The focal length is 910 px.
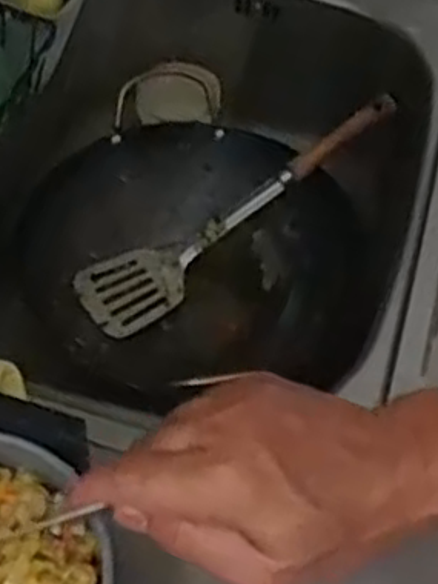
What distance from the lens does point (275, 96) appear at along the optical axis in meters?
0.997

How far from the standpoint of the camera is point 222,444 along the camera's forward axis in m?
0.381

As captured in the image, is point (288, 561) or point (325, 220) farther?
point (325, 220)

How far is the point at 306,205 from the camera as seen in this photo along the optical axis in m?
0.872

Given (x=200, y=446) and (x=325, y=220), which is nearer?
(x=200, y=446)

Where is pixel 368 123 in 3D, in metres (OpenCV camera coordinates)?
(0.143, -0.162, 0.858)

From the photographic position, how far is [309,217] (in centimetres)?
87.8

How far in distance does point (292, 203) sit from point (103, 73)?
0.304 m

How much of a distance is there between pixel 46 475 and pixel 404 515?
198 millimetres

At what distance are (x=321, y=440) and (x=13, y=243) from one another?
48.2 centimetres

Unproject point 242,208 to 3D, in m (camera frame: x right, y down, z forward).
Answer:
(0.022, -0.080, 0.859)

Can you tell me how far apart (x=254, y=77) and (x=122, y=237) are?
0.823ft

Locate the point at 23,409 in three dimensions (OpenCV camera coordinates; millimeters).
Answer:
(-105, 62, 494)

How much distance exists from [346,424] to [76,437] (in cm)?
15.8

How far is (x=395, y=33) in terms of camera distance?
85.6 centimetres

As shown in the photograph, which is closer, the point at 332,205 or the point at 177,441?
the point at 177,441

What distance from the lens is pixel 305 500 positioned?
0.374 metres

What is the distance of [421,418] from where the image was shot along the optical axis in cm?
41.0

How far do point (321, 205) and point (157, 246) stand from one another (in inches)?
6.50

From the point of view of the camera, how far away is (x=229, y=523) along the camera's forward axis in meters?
0.379

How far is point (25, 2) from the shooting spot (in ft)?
2.102
